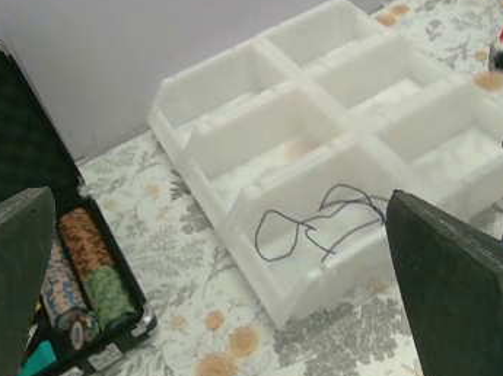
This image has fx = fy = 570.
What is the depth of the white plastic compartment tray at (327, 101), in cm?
68.9
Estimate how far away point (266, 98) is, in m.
0.69
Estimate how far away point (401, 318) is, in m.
0.54
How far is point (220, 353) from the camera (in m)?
0.56
